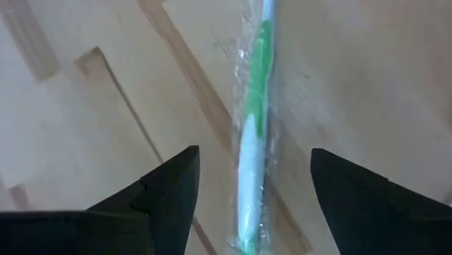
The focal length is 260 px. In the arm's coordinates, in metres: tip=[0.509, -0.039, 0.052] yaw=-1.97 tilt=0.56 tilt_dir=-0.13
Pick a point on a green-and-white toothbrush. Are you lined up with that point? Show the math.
Green-and-white toothbrush: at (253, 126)
Spot straight below the gripper: (260, 158)
Offset right in the image ≈ -0.004 m
Offset up in the image ≈ 0.017 m
Image right, in the arm's axes = (cos(yaw), sin(yaw)) = (cos(-1.97), sin(-1.97)) = (-0.389, -0.921)
Image up, in the arm's axes = (-sin(yaw), cos(yaw)) = (0.921, -0.389)
Move = offset right × image right + offset up × image up = -0.004 × (-0.389, -0.921) + 0.017 × (0.921, -0.389) = (0.017, -0.003) m
Goal = tip + move = (0.509, -0.039) + (0.017, -0.003) = (0.526, -0.042) m
Length of the move = √(0.017² + (-0.003)²) = 0.017 m
Lined up (within 0.02 m)? 0.017 < 0.02, so yes
